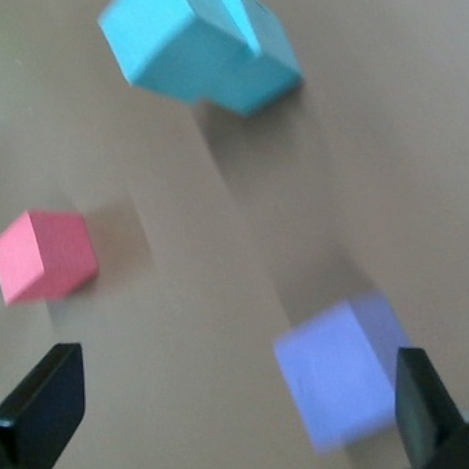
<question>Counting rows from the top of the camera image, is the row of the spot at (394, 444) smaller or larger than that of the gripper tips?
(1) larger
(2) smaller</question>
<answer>(1) larger</answer>
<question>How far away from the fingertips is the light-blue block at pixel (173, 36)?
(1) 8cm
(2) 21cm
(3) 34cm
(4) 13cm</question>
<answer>(2) 21cm</answer>
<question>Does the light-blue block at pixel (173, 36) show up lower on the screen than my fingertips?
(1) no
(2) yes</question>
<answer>(1) no</answer>
